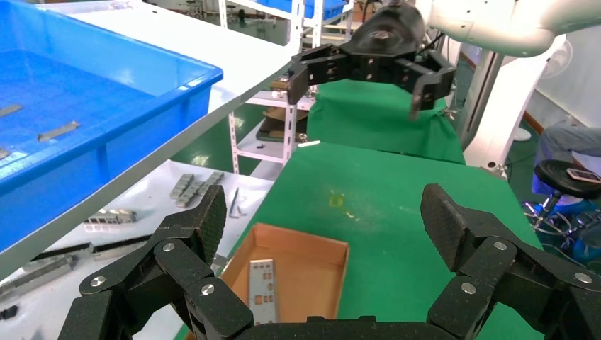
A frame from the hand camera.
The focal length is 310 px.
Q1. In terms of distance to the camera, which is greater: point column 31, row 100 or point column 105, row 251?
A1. point column 105, row 251

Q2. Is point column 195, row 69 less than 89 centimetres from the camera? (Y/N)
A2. Y

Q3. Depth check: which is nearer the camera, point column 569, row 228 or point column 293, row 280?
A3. point column 293, row 280

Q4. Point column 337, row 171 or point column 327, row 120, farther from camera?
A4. point column 327, row 120

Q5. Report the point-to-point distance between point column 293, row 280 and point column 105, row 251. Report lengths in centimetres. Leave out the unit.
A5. 45.7

